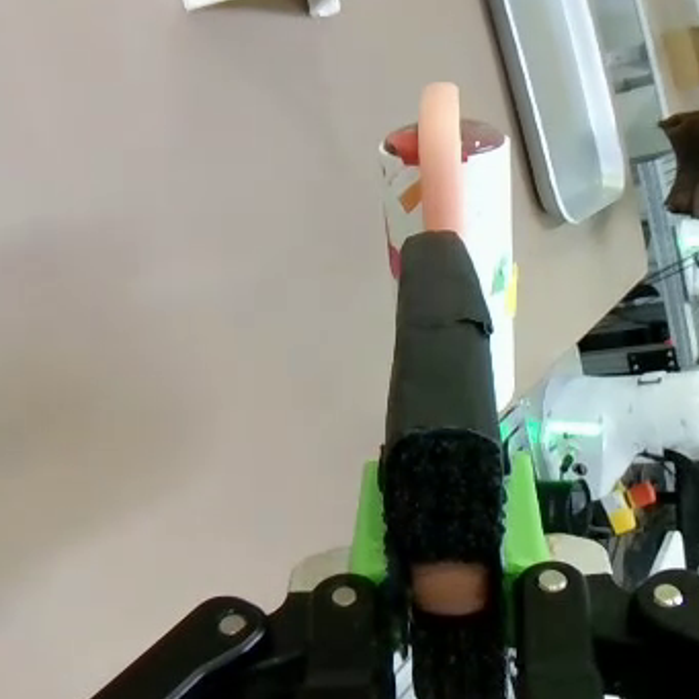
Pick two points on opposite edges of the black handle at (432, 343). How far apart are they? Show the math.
Physical size ≈ 1.8 cm
Endpoints: (396, 343), (488, 343)
Apparent size = 488 - 396 = 92 px
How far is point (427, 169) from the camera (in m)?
0.203
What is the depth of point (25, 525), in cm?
28.0
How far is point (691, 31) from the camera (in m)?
2.073
